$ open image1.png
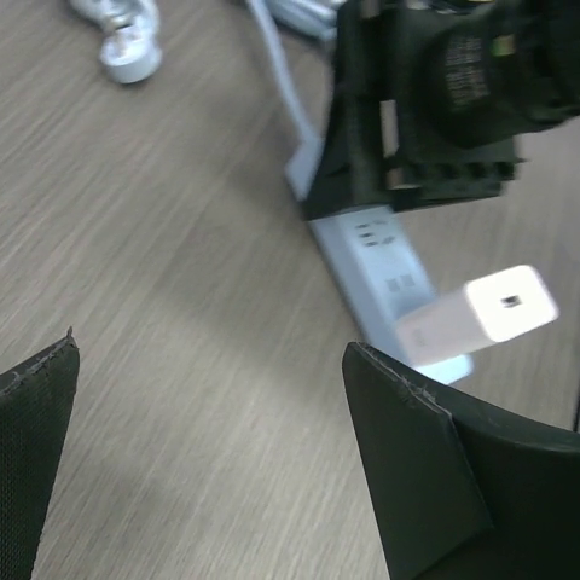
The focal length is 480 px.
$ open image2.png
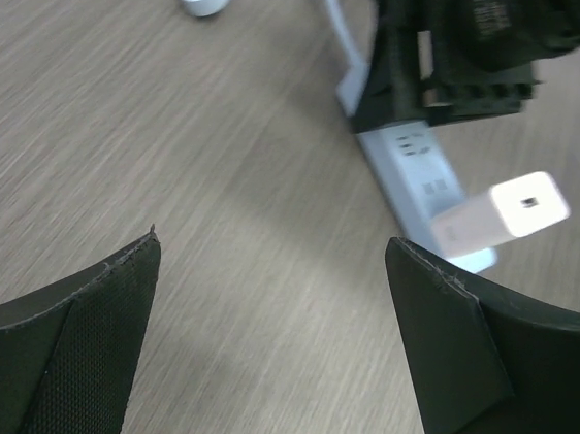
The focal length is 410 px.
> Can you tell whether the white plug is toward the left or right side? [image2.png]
right
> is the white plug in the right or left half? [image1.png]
right
